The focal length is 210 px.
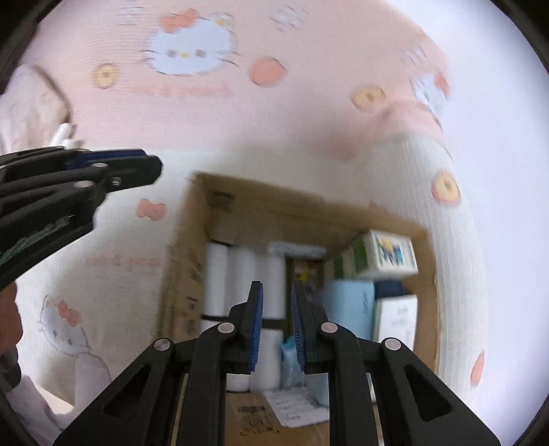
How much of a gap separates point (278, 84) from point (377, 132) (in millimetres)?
209

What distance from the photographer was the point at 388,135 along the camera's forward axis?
333 millimetres

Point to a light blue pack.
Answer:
[349, 305]

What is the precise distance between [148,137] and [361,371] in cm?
46.5

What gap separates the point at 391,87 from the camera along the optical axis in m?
0.274

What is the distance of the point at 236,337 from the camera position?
0.077 meters

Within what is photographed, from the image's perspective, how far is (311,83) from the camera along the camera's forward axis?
297 mm

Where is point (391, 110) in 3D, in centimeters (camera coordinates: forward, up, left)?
(30.6, 22.8, -22.4)

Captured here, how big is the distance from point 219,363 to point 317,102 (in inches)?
15.61

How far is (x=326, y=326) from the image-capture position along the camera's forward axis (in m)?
0.079

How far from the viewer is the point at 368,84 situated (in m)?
0.281

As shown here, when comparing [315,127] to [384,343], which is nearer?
[384,343]

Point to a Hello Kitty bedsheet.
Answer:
(274, 120)

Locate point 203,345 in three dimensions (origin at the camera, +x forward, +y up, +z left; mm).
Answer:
(68, -43, 26)

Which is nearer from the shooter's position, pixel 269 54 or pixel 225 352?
pixel 225 352

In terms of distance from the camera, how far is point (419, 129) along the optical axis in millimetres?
295

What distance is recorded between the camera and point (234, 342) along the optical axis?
0.248ft

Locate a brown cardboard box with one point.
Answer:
(192, 240)

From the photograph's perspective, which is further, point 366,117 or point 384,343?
point 366,117
